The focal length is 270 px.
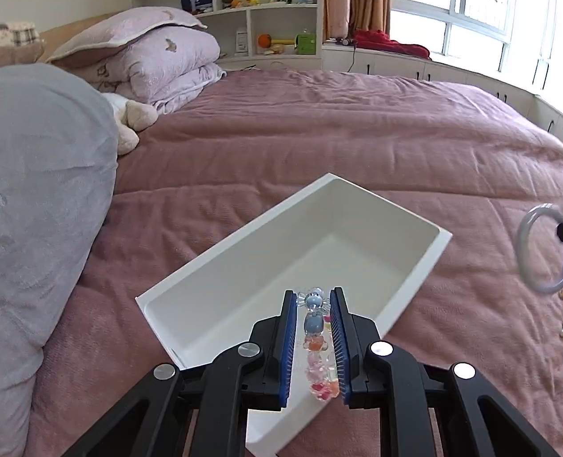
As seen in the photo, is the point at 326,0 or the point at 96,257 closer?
the point at 96,257

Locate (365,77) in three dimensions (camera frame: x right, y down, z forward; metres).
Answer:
(0.376, -0.716, 1.097)

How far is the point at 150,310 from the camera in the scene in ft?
0.760

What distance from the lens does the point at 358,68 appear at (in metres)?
1.500

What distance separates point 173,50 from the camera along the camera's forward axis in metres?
0.733

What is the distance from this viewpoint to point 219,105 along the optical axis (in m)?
0.879

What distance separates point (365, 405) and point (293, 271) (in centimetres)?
31.1

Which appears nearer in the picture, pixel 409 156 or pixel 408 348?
pixel 408 348

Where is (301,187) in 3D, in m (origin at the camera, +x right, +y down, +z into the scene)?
(0.035, -0.073, 0.478)

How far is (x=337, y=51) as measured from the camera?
1453 mm

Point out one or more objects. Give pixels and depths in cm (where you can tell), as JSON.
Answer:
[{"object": "bedspread", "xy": [350, 137], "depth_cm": 57.5}, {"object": "grey pillow", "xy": [17, 212]}, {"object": "white open box", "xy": [421, 261], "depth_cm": 24.1}, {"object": "bangle", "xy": [528, 252]}]

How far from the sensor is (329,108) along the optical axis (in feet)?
2.398

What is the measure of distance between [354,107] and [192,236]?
2.024 feet

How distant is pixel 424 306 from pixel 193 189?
17.17 inches

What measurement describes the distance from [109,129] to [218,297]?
327 millimetres

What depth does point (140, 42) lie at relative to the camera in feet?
2.138

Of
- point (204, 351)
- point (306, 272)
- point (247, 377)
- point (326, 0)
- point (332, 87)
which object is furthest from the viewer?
point (326, 0)

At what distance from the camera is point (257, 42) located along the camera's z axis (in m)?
1.242
